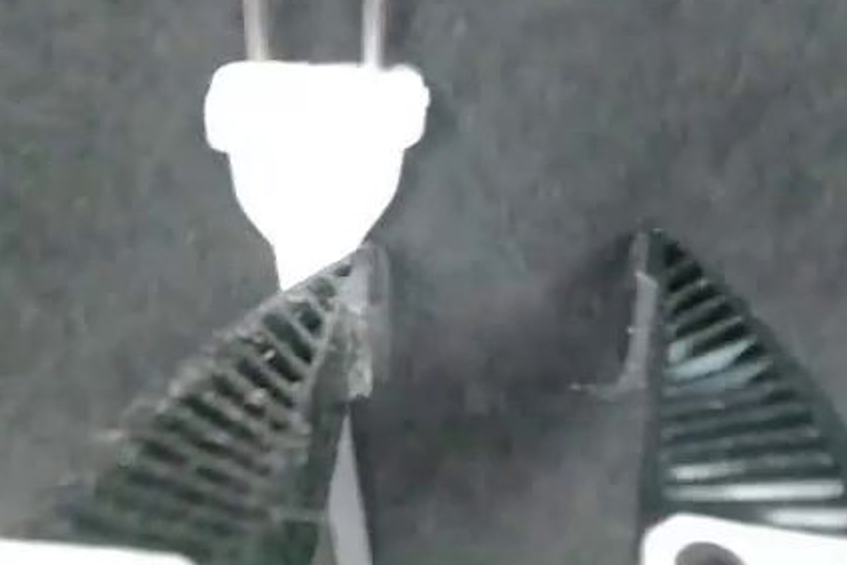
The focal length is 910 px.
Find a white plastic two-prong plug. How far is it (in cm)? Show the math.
Location: (313, 135)
Edges: (217, 149), (417, 73)
Span in pixels = sqrt((417 - 217)^2 + (149 - 73)^2) = 214 px
True span: about 2.6 cm
Depth = focal length * true span / span in pixels = 910 * 2.6 / 214 = 11.1 cm
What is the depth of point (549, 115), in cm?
11.4
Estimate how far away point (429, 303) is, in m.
0.125
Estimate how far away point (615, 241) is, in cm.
12.3
